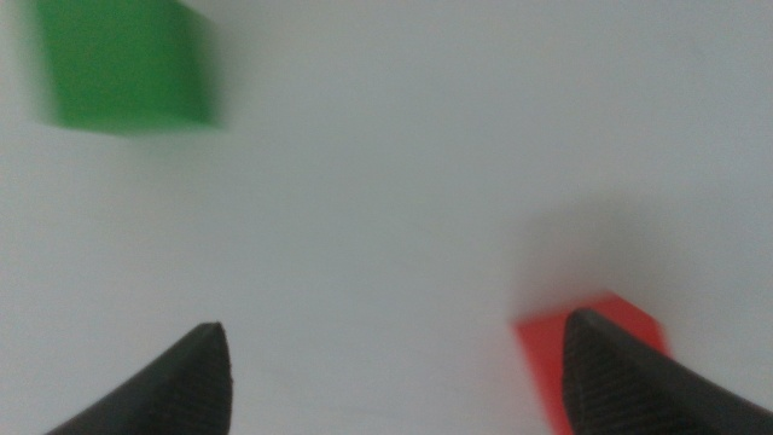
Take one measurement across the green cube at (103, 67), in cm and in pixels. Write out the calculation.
True span ≈ 6.8 cm
Endpoints: (40, 67), (214, 67)
Span in the image = 214 - 40 = 174 px
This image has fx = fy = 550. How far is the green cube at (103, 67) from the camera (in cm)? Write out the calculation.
Depth = focal length · true span / span in the image = 550 · 6.8 / 174 = 21.5 cm
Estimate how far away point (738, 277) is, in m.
0.250
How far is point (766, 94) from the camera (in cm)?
24.6
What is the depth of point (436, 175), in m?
0.250
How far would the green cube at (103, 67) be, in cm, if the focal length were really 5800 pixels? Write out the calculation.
Depth = focal length · true span / span in the image = 5800 · 6.8 / 174 = 226.7 cm
